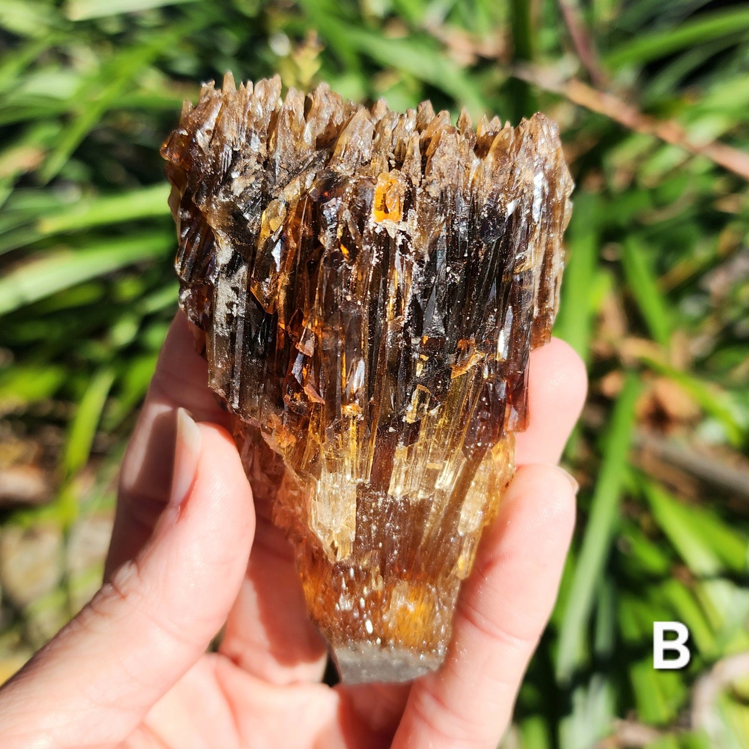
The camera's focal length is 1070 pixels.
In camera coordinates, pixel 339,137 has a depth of 302 mm.
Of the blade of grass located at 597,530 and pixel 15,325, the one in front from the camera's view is the blade of grass located at 597,530.
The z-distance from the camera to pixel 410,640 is 334 mm.
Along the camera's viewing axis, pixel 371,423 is 312 mm out.
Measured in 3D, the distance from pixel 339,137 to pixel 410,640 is 155 mm.
